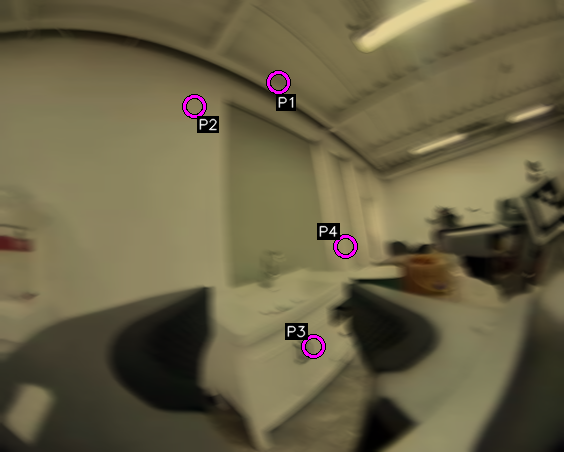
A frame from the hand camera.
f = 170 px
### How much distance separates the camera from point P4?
2.15 metres

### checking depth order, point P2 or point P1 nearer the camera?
Point P2

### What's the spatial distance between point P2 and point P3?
1.77 metres

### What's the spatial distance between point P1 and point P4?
2.17 metres

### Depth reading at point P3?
0.79 metres

